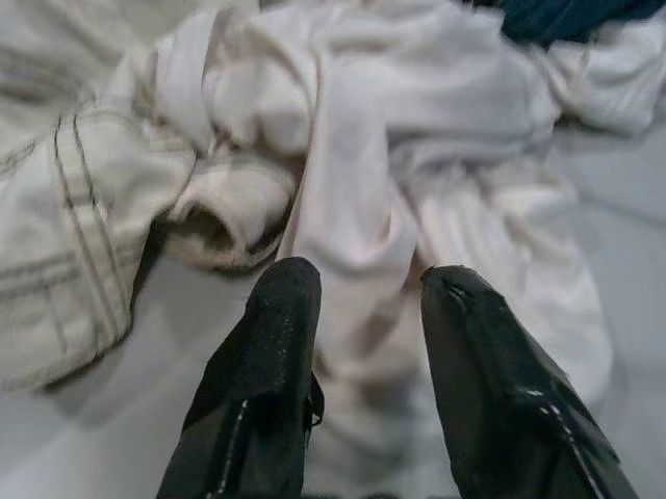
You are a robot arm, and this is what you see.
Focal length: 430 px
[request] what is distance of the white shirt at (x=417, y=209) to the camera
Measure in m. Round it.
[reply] The depth is 0.15 meters.
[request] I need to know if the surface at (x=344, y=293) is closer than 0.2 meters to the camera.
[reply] yes
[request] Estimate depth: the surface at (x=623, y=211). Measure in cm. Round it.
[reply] It's about 20 centimeters away.
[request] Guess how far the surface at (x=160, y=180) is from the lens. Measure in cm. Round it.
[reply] Close to 16 centimeters.
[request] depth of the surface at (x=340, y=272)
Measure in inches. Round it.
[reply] Somewhere near 5 inches.
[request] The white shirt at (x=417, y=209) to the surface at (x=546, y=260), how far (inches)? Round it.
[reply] I'd say 2 inches.
